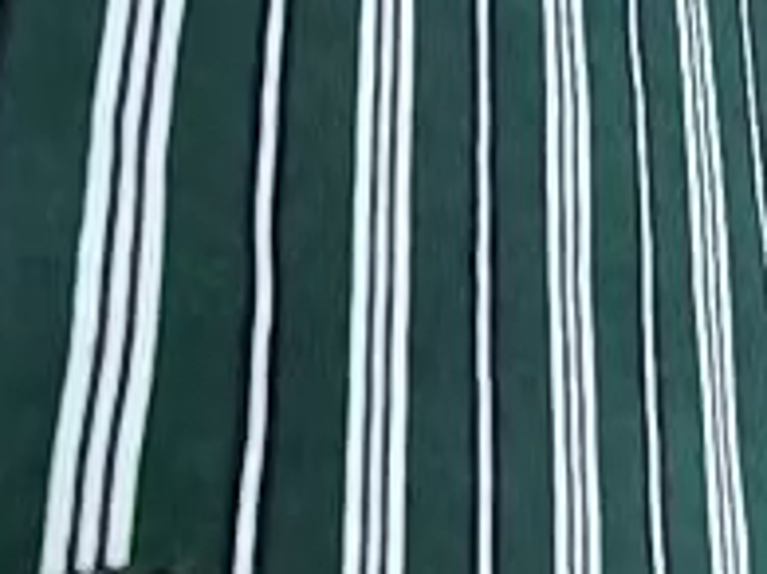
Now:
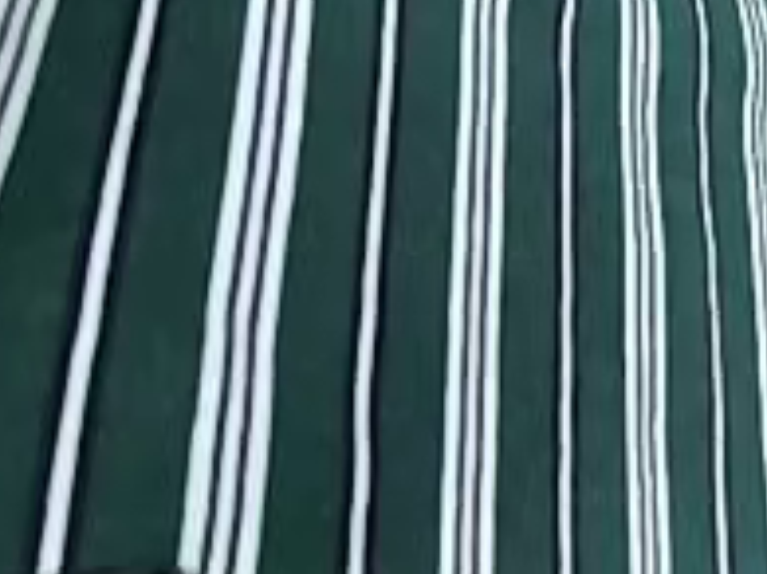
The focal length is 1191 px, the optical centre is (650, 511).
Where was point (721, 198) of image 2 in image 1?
[651, 45]
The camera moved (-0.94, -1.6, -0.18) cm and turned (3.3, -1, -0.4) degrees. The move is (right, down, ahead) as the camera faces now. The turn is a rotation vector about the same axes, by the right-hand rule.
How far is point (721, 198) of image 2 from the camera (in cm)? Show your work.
Match in image 1: (651, 45)
Lens distortion: small
Without the rotation = (651, 45) rotated by (-3.3, 1, 0.4) degrees = (675, 122)
Shift in y = 122 - 198 = -76 px
Pixels from centre = 122 - 511 = -389 px
Depth = (focal length · move down - pixels from centre · move ahead) / shift = (1191 · (-1.6) - (-389) · (-0.18)) / (-76) = (-1905.6 - 70.02) / (-76) = -1975.62 / (-76) = 26.0 cm
